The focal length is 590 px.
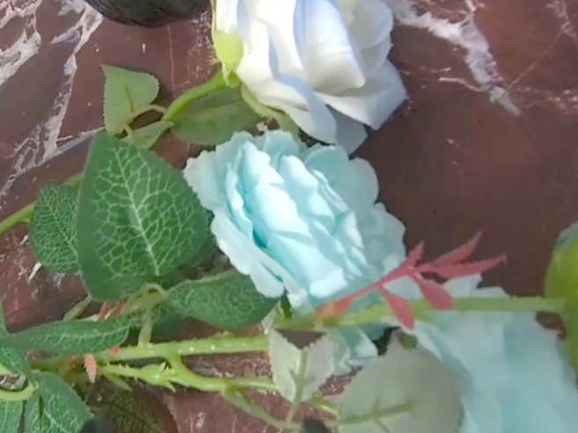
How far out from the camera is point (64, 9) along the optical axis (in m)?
0.318

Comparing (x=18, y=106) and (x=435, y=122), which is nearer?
(x=435, y=122)

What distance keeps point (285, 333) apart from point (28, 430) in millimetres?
134

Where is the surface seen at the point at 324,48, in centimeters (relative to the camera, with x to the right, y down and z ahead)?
(1.0, -4.9, 18.0)

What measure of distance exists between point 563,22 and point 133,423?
7.53 inches

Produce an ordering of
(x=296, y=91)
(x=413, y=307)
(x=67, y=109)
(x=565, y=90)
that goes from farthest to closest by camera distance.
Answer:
(x=67, y=109), (x=565, y=90), (x=296, y=91), (x=413, y=307)

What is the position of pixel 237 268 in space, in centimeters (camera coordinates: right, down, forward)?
(-1.5, 1.2, 16.8)

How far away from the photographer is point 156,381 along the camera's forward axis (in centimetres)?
21.0

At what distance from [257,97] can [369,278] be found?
67 millimetres

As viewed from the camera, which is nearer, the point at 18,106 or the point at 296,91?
the point at 296,91

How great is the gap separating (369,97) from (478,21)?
0.181 ft

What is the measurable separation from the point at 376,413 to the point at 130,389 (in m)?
0.093

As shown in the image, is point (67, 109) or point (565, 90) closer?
point (565, 90)

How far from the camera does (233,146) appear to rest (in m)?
0.193

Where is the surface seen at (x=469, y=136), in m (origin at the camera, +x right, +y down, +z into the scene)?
(0.060, -0.027, 0.215)

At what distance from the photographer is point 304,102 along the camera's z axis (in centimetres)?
18.4

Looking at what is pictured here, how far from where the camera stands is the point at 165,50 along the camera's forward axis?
27.9 cm

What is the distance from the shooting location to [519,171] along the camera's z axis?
20.7 cm

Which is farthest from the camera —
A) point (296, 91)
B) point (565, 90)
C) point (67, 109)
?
point (67, 109)

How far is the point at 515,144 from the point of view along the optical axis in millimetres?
209

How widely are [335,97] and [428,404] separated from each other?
3.38 inches

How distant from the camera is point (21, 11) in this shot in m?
0.334

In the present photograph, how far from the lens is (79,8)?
31.2 cm
